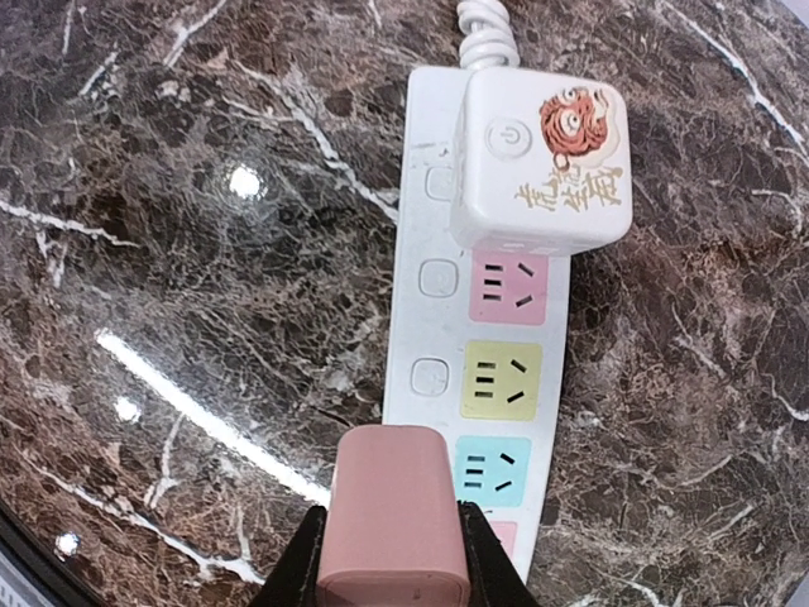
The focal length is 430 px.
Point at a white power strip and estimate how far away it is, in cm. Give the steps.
Position in the image: (436, 272)
Edges: (393, 316), (565, 330)
Span in pixels = √((565 - 393)² + (330 - 316)²) = 173 px
Actual span ≈ 7.6 cm
Distance from the camera = focal length · actual span / span in pixels = 430 · 7.6 / 173 = 18.9 cm
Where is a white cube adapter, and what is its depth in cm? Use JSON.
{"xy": [541, 158], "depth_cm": 12.3}
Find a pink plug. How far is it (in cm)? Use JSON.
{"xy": [386, 512], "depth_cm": 7.3}
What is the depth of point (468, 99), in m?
0.127
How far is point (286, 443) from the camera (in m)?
0.213
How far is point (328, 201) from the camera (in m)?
0.214
